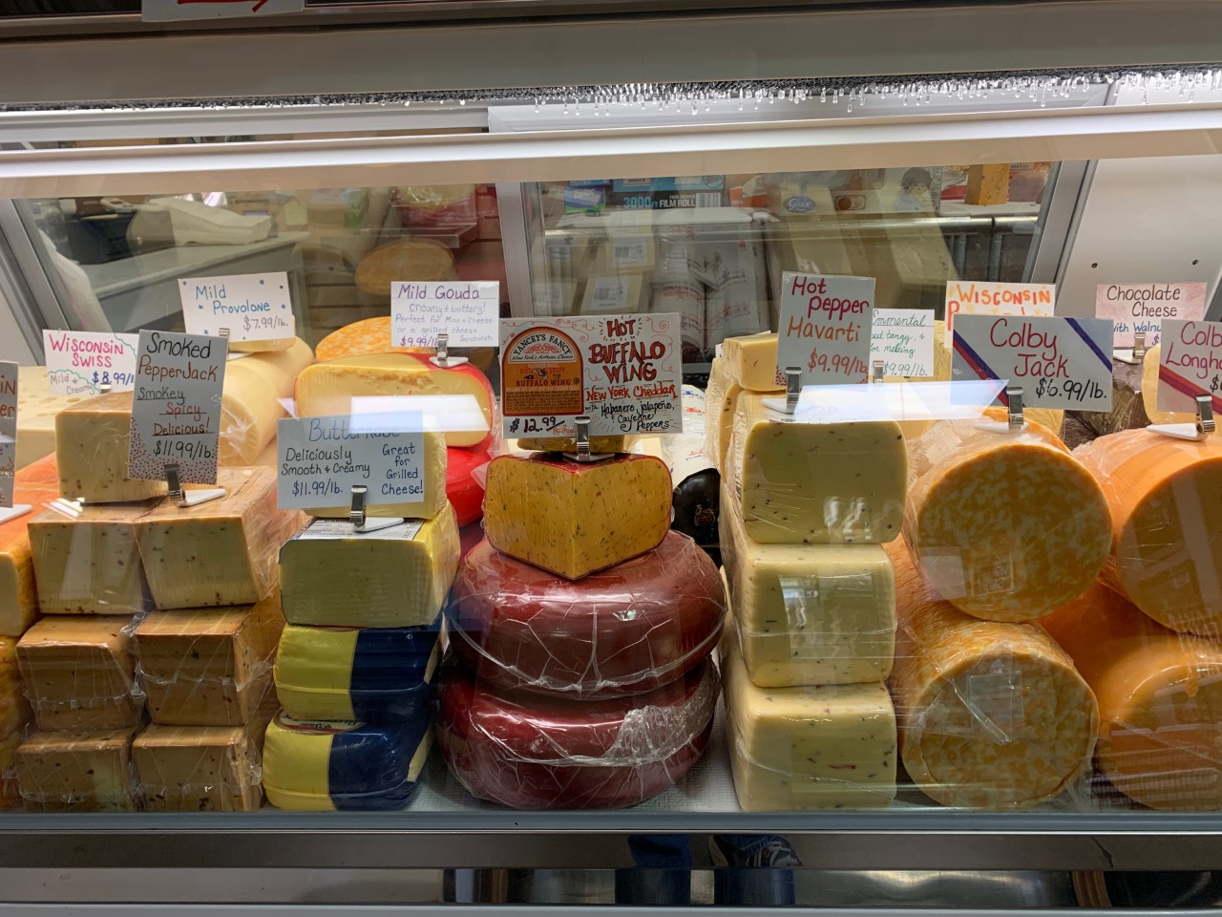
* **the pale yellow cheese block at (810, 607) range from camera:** 40.2 in
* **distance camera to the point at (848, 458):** 39.9 in
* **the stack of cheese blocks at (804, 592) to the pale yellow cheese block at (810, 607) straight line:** 0.6 in
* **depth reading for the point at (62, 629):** 41.2 in
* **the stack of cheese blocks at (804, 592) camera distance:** 40.1 in
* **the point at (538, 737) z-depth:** 40.8 in
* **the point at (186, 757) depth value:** 41.7 in
